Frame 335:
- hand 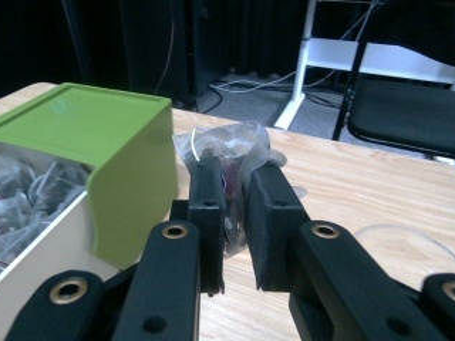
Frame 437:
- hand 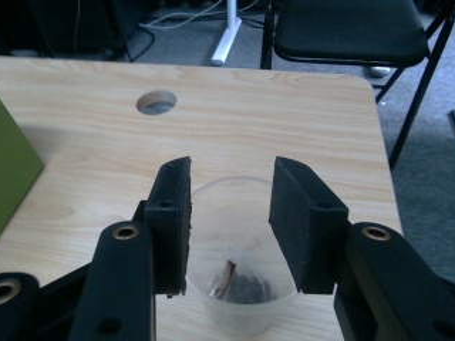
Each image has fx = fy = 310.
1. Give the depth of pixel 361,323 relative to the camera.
roughly 0.066 m
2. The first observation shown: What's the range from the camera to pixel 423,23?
roughly 0.710 m
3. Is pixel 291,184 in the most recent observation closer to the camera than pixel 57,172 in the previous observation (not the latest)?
yes
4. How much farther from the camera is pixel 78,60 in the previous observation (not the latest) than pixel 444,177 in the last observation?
0.347 m
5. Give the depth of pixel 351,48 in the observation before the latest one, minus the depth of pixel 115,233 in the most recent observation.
1.611 m
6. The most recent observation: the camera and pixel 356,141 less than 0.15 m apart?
no
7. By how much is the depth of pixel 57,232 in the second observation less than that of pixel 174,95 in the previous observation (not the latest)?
1.440 m
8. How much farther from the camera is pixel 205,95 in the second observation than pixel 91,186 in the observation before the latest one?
0.169 m
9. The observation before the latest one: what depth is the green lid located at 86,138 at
roughly 0.248 m
